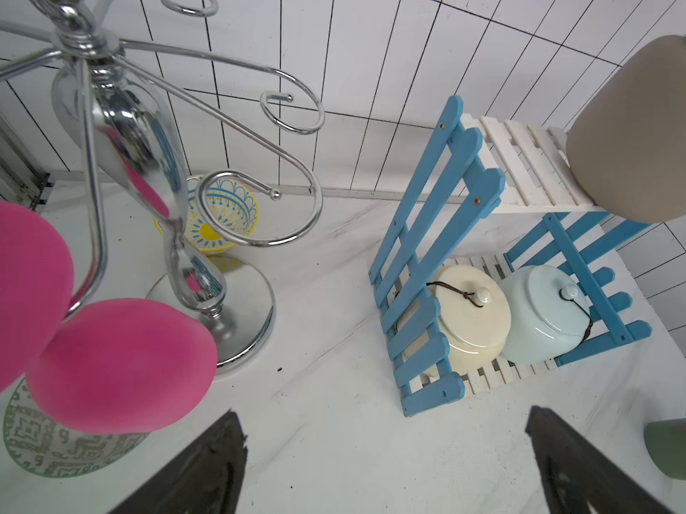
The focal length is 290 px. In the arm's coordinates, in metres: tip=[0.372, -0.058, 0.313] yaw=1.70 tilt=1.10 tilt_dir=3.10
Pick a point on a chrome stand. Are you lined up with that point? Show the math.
Chrome stand: pixel (113, 113)
Going straight down, the gripper lands at: (298, 456)
Error right in the image ≈ -0.135 m
Error up in the image ≈ 0.126 m
Image right, in the arm's axes = (cos(yaw), sin(yaw)) = (cos(1.70), sin(1.70)) = (-0.129, 0.992)
Image up, in the arm's axes = (-sin(yaw), cos(yaw)) = (-0.992, -0.129)
Move = error right × image right + error up × image up = -0.135 × (-0.129, 0.992) + 0.126 × (-0.992, -0.129) = (-0.108, -0.150) m
Target = tip + move = (0.372, -0.058) + (-0.108, -0.150) = (0.264, -0.208) m
Length of the move = √((-0.108)² + (-0.150)²) = 0.185 m
Lined up (within 0.02 m)? 0.185 ≥ 0.02, so no
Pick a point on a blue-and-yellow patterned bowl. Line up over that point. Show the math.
Blue-and-yellow patterned bowl: pixel (230, 200)
Going straight down, the gripper lands at: (298, 456)
Error right in the image ≈ -0.146 m
Error up in the image ≈ 0.295 m
Image right, in the arm's axes = (cos(yaw), sin(yaw)) = (cos(1.70), sin(1.70)) = (-0.129, 0.992)
Image up, in the arm's axes = (-sin(yaw), cos(yaw)) = (-0.992, -0.129)
Move = error right × image right + error up × image up = -0.146 × (-0.129, 0.992) + 0.295 × (-0.992, -0.129) = (-0.274, -0.183) m
Target = tip + move = (0.372, -0.058) + (-0.274, -0.183) = (0.098, -0.241) m
Length of the move = √((-0.274)² + (-0.183)²) = 0.329 m
Lined up to begin with (within 0.02 m)? 0.329 ≥ 0.02, so no
